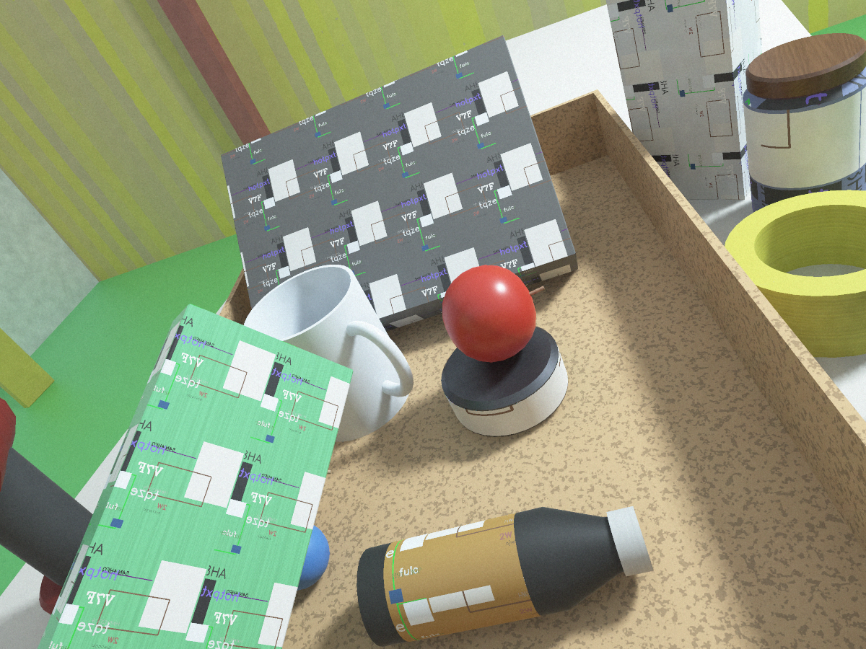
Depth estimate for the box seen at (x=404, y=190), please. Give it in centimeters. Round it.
51

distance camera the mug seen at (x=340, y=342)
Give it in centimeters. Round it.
41

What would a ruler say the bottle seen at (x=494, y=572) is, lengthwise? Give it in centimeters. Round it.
14

